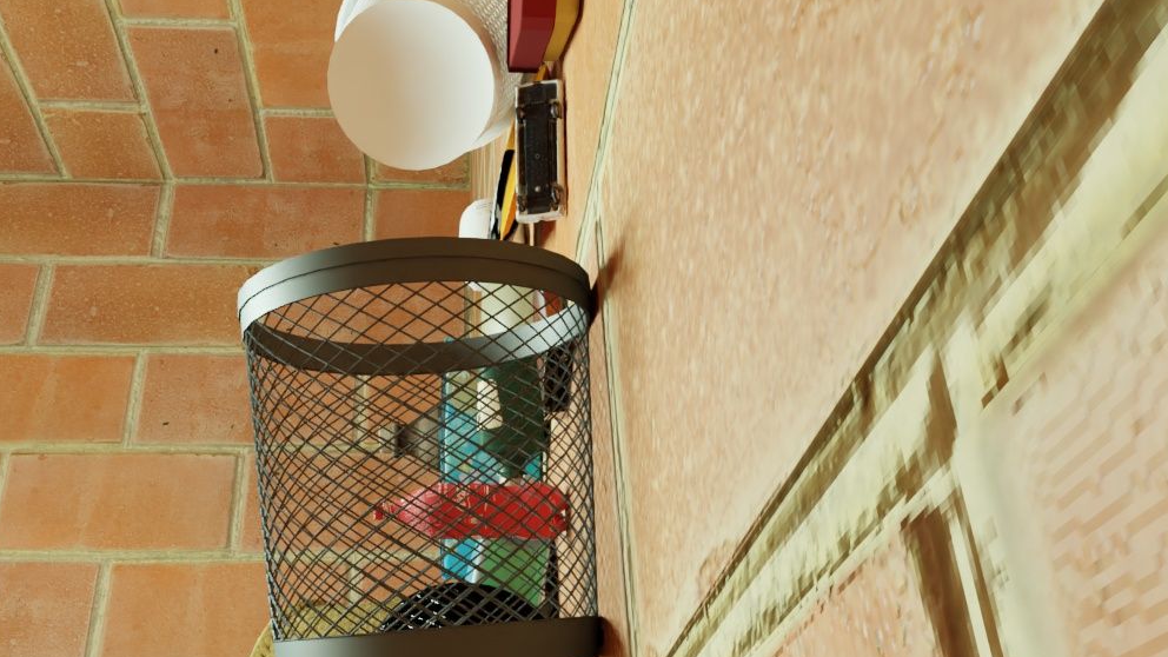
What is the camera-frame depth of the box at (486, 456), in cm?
101.1
